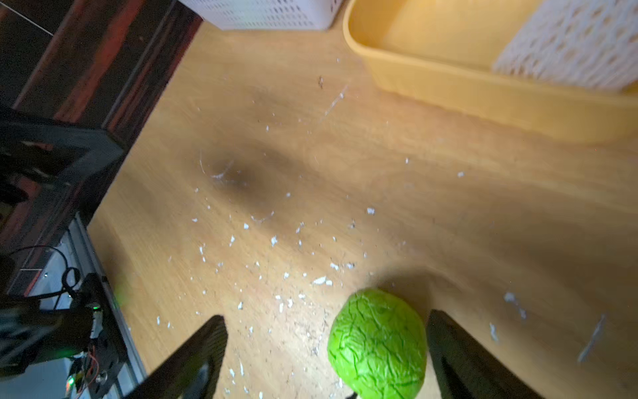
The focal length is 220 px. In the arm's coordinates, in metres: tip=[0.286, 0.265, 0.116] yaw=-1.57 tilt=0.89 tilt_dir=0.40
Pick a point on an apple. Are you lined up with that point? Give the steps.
Apple: at (377, 344)
Where the gripper would land if lowered straight down: (364, 309)
Gap right in the picture ≈ 0.009 m
Gap up in the picture ≈ -0.017 m
Picture right, in the arm's axes = (cos(yaw), sin(yaw)) = (cos(-1.57), sin(-1.57)) = (0.001, -1.000)
Picture up, in the arm's axes = (-sin(yaw), cos(yaw)) = (1.000, 0.001)
Move = gap right · picture right + gap up · picture up = 0.009 · (0.001, -1.000) + (-0.017) · (1.000, 0.001) = (-0.017, -0.009) m
Target = tip + move = (0.286, 0.265) + (-0.017, -0.009) = (0.269, 0.256) m
Distance to move = √((-0.017)² + (-0.009)²) = 0.019 m
Lined up (within 0.02 m)? 0.019 < 0.02, so yes
